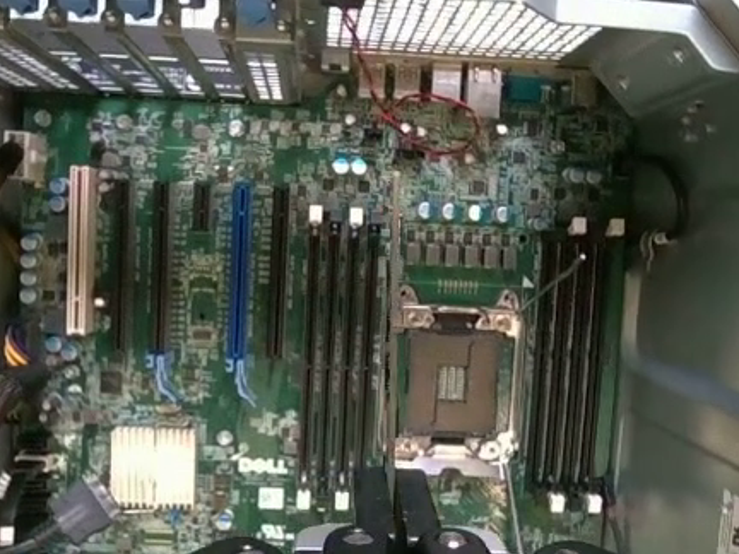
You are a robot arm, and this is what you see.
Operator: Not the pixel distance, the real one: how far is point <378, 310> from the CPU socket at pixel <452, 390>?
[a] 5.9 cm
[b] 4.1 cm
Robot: a
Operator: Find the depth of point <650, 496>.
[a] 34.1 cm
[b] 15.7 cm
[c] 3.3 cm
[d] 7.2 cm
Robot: a
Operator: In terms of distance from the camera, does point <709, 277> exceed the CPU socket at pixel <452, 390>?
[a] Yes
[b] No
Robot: b
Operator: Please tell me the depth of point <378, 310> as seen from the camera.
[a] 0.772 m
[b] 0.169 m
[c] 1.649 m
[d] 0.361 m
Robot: d
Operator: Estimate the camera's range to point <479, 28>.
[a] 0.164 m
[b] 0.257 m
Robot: b
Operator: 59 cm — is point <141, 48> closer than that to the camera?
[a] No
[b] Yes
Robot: b
